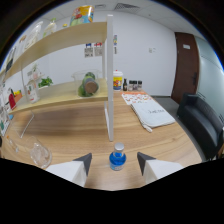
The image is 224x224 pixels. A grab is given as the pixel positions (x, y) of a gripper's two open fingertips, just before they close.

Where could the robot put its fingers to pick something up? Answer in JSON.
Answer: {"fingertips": [[109, 150], [128, 155]]}

